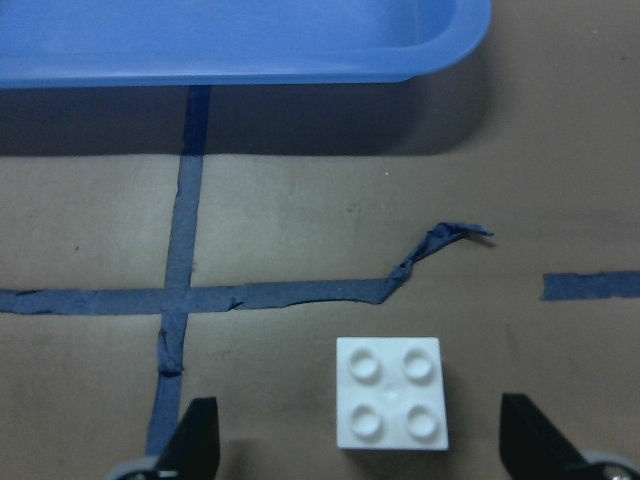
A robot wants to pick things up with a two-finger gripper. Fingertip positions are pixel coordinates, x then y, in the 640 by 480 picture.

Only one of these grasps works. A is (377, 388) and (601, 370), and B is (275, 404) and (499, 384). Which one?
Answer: B

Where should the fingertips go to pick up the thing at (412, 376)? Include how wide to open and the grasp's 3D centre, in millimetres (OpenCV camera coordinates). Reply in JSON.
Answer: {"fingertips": [[306, 395], [468, 395]], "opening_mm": 53, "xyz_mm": [21, 51, 153]}

